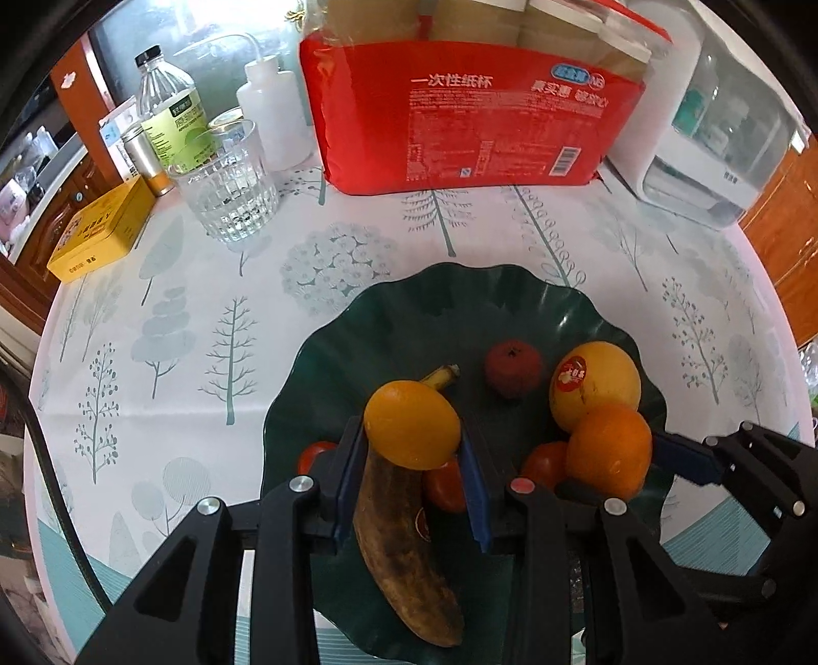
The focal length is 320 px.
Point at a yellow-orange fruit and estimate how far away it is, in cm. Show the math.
Pixel: (411, 424)
Edges: (364, 425), (460, 425)
Size in the image = 460 - 364 = 96 px
True size ≈ 3.4 cm
Distance from the camera = focal length × true size / size in the image = 320 × 3.4 / 96 = 11.3 cm
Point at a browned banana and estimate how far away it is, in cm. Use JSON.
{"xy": [403, 557], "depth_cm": 11.6}
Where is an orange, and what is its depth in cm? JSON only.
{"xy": [608, 450], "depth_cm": 10.5}
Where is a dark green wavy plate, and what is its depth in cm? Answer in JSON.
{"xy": [409, 307], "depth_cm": 18.7}
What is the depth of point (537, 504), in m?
0.07
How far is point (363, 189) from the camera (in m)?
0.25
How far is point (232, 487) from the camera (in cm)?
15.9
